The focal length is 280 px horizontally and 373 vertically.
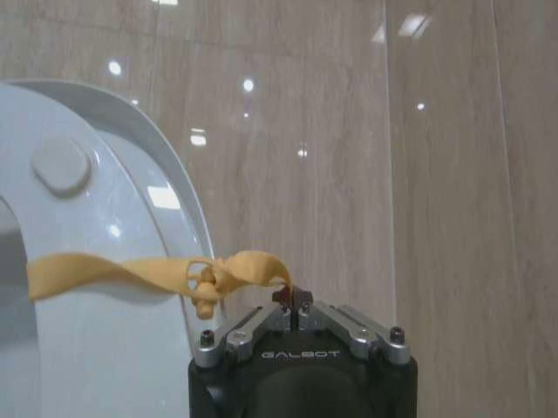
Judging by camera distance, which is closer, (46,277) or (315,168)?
(46,277)

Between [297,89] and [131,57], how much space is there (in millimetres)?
321

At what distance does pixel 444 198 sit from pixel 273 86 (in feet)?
1.127

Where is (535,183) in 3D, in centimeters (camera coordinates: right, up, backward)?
(28.0, 2.3, -30.7)

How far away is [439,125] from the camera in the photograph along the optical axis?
18.44 inches

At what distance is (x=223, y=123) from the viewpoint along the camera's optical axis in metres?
0.529

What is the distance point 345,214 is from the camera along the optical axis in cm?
51.8

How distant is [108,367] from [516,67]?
46.4 cm

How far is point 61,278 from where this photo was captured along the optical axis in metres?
0.162

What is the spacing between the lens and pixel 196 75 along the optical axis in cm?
54.1

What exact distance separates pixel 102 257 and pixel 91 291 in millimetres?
16

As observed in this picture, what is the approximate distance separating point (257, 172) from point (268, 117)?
8.9 cm

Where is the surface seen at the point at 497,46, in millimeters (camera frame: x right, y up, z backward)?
(282, 161, -364)

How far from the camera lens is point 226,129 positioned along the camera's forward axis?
0.527m

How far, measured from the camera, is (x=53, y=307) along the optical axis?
0.524 ft

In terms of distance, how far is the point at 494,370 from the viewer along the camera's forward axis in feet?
1.129

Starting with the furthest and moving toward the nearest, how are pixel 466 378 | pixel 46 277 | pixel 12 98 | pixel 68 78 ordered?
1. pixel 68 78
2. pixel 466 378
3. pixel 12 98
4. pixel 46 277

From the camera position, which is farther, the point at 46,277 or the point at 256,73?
the point at 256,73

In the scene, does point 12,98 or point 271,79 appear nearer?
point 12,98

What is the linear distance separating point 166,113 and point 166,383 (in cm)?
44.4

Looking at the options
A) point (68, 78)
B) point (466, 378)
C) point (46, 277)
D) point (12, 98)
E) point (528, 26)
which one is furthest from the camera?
point (68, 78)

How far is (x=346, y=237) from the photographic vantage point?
50.9 centimetres

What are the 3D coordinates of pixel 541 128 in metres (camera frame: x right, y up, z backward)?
(0.283, 0.067, -0.303)
